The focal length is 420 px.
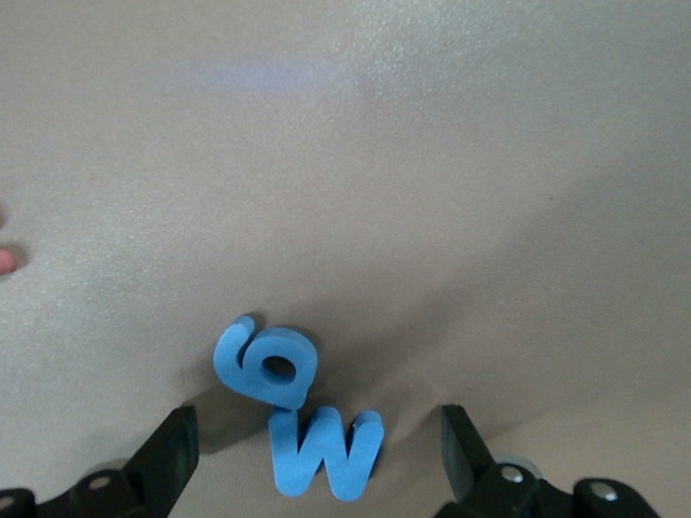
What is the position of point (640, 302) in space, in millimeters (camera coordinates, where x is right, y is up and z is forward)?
(98, -14, 138)

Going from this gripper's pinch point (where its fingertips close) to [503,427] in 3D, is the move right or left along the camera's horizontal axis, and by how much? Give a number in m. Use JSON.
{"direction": "right", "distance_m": 0.066}

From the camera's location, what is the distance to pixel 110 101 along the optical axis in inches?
4.88

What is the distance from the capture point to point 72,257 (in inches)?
5.25

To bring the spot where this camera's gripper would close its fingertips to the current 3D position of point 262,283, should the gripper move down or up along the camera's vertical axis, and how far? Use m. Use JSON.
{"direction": "up", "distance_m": 0.052}

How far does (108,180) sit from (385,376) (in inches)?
4.30

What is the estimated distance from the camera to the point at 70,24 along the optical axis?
0.393ft

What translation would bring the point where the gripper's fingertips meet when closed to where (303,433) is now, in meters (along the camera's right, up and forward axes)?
(-0.005, -0.001, -0.018)

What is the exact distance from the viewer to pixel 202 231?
5.19 inches

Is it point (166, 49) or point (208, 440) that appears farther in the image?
point (208, 440)

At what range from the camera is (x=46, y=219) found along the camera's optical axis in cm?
13.1

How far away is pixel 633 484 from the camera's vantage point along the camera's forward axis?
152mm

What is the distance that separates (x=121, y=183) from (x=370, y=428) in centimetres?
11.2

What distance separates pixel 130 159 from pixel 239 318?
2.36 inches

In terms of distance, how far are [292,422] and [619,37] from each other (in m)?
0.16

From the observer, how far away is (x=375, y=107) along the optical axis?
0.410 ft

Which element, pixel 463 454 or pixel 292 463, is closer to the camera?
pixel 463 454

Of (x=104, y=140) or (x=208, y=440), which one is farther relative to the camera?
(x=208, y=440)

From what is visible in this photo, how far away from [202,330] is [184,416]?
0.100 ft

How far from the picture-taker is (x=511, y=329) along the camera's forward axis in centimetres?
14.0

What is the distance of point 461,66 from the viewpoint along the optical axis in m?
0.12

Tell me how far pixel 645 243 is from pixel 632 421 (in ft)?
0.21

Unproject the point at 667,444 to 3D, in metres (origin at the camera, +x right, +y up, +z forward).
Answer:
(0.115, -0.066, 0.149)

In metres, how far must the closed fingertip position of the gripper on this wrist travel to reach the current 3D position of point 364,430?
0.03

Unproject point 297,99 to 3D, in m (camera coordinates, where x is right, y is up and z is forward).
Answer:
(-0.015, 0.048, 0.124)
